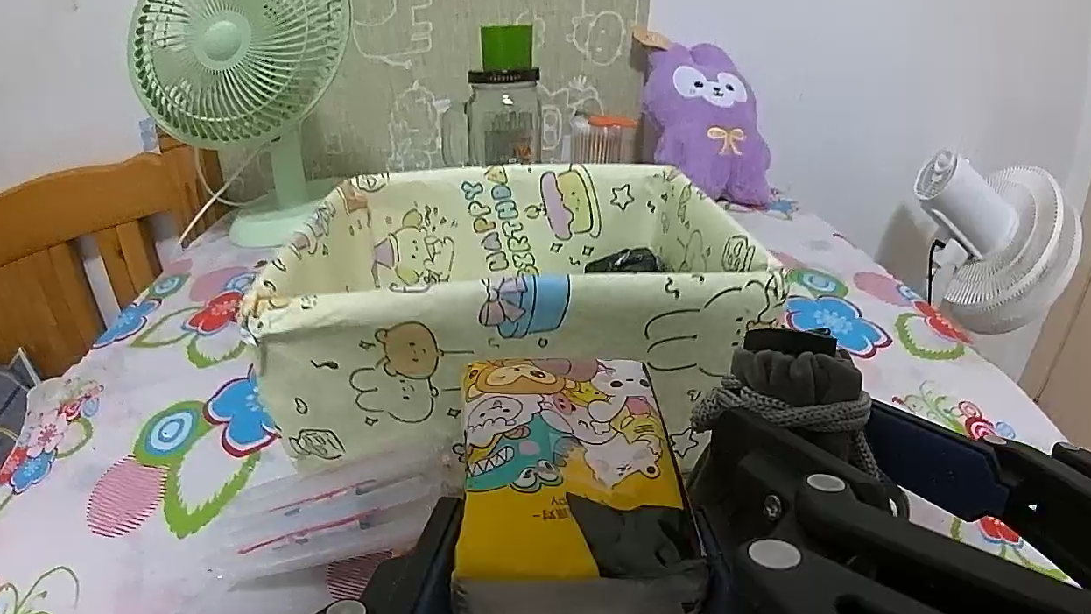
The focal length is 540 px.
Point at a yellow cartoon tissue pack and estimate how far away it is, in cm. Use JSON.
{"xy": [577, 536], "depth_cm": 9.3}
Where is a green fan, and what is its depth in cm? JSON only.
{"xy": [242, 26], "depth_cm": 30.4}
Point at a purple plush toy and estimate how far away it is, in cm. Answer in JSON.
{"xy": [699, 102], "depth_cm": 52.8}
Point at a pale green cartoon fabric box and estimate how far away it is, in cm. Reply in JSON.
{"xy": [465, 292], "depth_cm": 16.2}
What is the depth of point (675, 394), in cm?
19.9
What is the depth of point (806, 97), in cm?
64.0
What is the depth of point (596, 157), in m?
0.570
